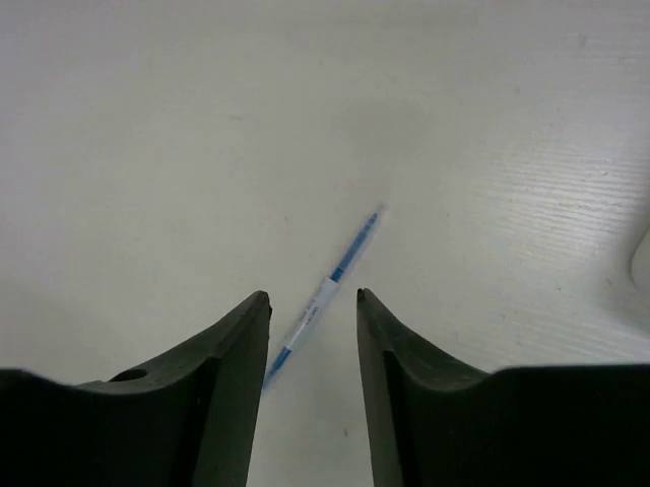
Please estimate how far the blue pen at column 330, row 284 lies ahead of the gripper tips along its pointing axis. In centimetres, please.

5.1 cm from the fingertips.

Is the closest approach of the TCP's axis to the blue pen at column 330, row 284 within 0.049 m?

no

